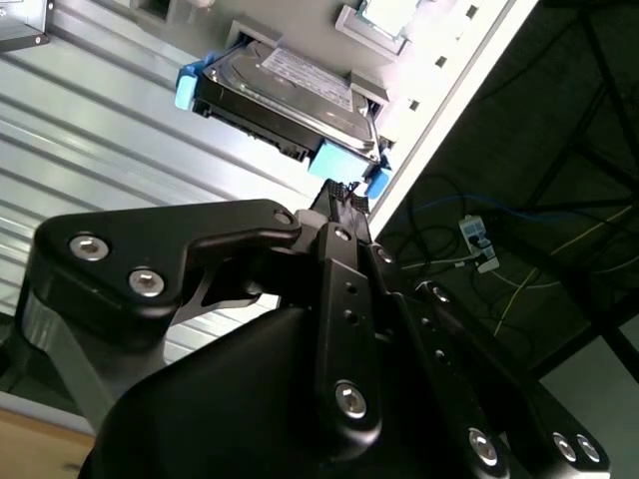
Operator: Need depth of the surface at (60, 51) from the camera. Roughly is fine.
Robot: Approximately 0.33 m.
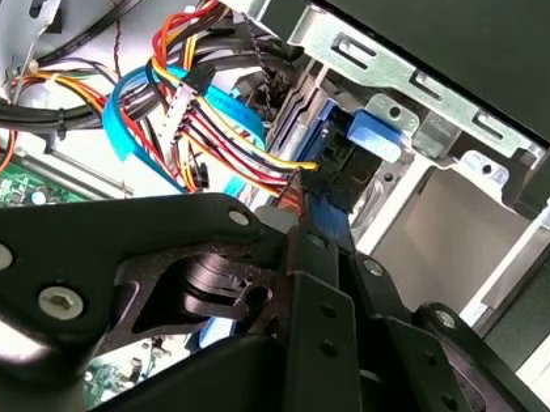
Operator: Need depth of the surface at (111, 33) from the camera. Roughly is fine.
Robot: Approximately 0.30 m.
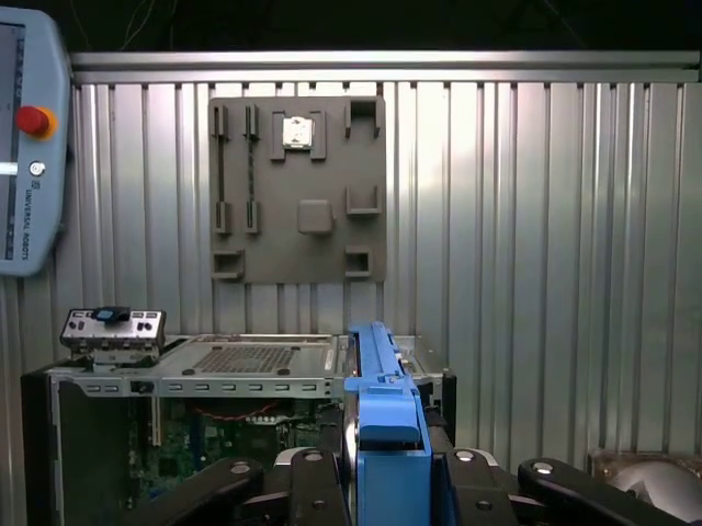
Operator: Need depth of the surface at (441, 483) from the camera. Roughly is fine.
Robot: Approximately 0.11 m.
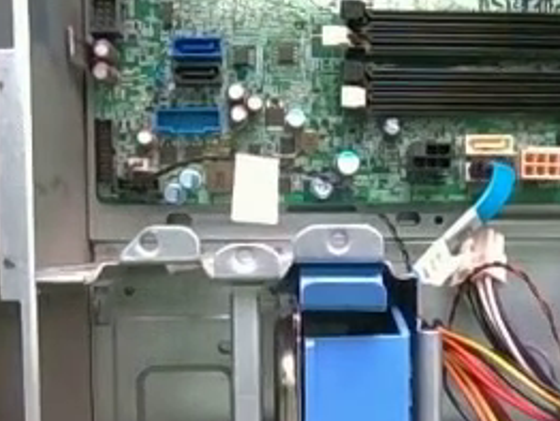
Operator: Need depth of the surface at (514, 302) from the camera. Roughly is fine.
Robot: Approximately 0.31 m.
